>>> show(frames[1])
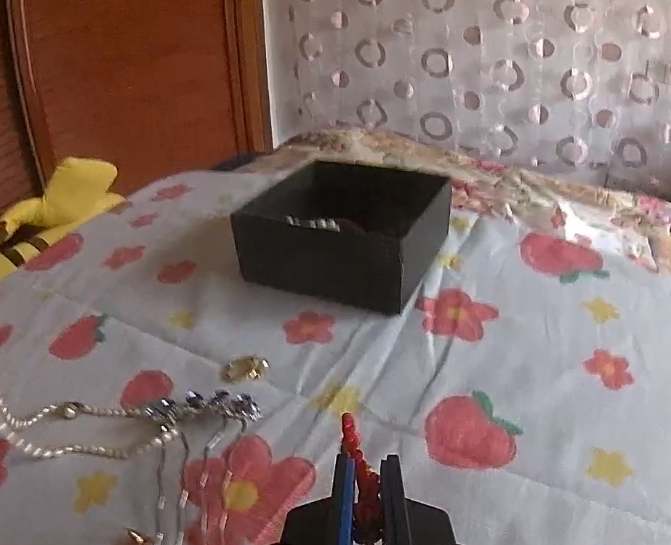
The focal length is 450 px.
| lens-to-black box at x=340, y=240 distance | 0.28m |
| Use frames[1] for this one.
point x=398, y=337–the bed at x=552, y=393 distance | 0.10m |
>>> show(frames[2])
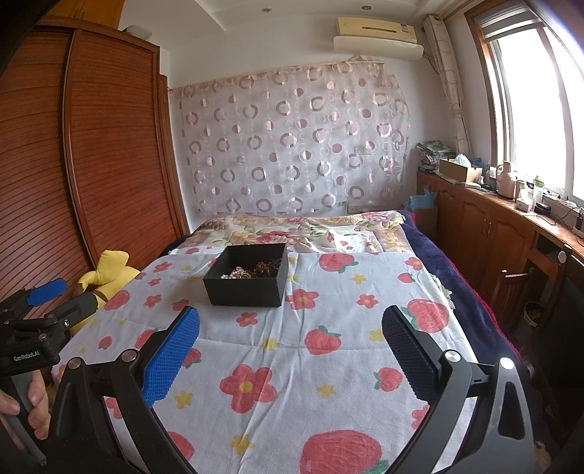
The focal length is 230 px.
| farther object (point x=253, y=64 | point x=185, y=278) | point x=253, y=64 |
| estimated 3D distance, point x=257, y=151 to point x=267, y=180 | 0.31m |
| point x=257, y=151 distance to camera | 2.03m |
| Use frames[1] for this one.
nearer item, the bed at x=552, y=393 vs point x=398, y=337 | the bed at x=552, y=393 |
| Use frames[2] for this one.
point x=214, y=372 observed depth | 0.24m |
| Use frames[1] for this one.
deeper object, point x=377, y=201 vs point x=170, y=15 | point x=170, y=15 |
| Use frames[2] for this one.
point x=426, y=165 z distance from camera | 1.79m |
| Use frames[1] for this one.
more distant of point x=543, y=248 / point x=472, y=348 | point x=543, y=248 |
